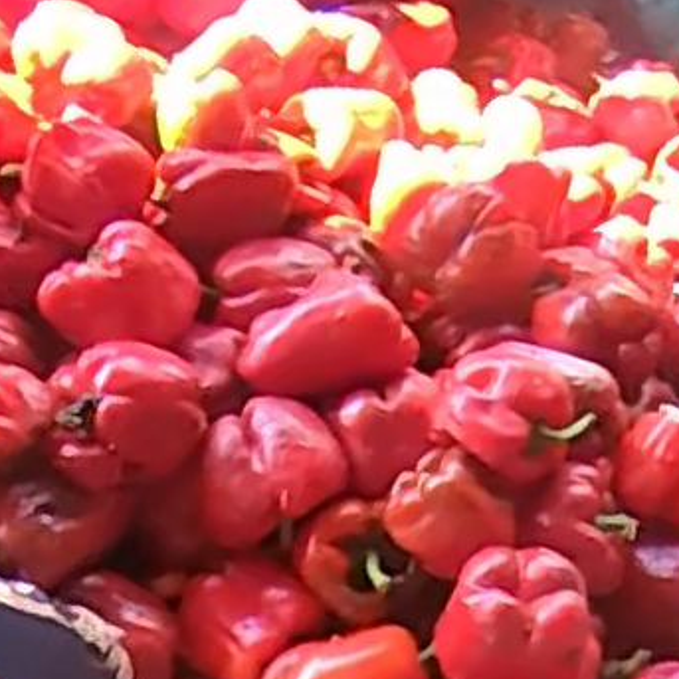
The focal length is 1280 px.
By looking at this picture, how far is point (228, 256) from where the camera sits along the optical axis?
3.335ft

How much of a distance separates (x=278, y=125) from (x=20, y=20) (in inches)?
9.30

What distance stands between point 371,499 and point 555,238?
360 millimetres

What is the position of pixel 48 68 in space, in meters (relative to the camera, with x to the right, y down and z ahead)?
(-0.235, -0.219, 1.039)

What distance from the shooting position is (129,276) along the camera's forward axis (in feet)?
3.107

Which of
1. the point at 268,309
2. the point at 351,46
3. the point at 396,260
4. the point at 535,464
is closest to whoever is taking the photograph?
the point at 535,464

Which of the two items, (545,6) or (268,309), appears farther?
(545,6)

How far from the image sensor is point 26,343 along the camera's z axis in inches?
36.51

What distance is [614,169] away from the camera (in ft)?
4.266

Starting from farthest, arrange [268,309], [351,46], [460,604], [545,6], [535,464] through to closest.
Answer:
1. [545,6]
2. [351,46]
3. [268,309]
4. [535,464]
5. [460,604]

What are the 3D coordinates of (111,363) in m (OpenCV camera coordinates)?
(-0.155, 0.016, 0.889)

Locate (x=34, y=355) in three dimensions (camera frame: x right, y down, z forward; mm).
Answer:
(-215, 11, 921)

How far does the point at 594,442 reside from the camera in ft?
3.061

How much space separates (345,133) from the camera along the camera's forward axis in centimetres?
114.0

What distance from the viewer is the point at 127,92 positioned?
105.1cm

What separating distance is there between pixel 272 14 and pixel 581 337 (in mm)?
411

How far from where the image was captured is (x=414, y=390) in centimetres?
93.0

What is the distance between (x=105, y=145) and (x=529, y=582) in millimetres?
453

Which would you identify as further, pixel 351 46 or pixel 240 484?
pixel 351 46

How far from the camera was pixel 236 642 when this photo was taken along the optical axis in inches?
34.88

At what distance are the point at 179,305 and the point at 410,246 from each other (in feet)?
0.763

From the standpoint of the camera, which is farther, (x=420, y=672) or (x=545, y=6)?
(x=545, y=6)

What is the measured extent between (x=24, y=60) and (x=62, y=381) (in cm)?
31.6
